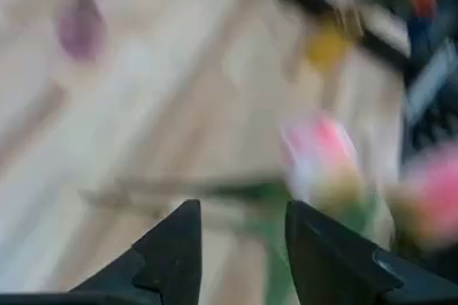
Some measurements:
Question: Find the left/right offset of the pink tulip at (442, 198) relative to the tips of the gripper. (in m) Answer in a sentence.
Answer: I need to move sideways to line up with the pink tulip at (442, 198), and the move is 0.098 metres to the right.

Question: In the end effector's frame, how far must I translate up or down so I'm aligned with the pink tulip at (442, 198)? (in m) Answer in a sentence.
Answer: The up/down move of the end effector in its own frame that lines it up with the pink tulip at (442, 198) is 0.023 metres down.

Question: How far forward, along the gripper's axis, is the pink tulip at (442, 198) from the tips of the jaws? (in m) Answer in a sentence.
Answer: The forward distance from the fingertips along the gripper's axis to the pink tulip at (442, 198) is 0.059 metres.

